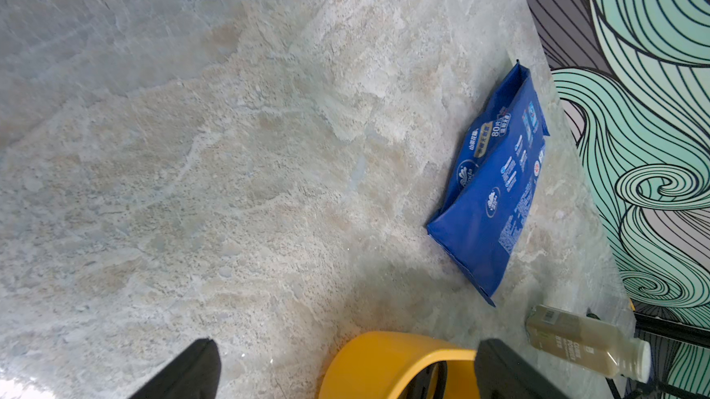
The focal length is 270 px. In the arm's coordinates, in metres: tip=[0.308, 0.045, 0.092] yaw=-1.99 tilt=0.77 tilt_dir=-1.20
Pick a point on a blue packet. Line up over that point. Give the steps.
Blue packet: at (475, 227)
Where the gripper would land: (267, 293)
Offset right in the picture: about 0.183 m
Offset up in the picture: about 0.032 m
Picture right, in the arm's axes = (cos(yaw), sin(yaw)) = (cos(-1.99), sin(-1.99)) = (-0.407, -0.913)
Picture up, in the arm's axes = (-sin(yaw), cos(yaw)) = (0.913, -0.407)
Move = offset right * picture right + offset up * picture up = 0.183 * (-0.407, -0.913) + 0.032 * (0.913, -0.407) = (-0.045, -0.180) m
Target = tip + move = (0.308, 0.045) + (-0.045, -0.180) = (0.263, -0.135) m
Length of the move = sqrt((-0.045)^2 + (-0.180)^2) = 0.186 m
Lined up before moving (within 0.02 m)? 0.186 >= 0.02, so no
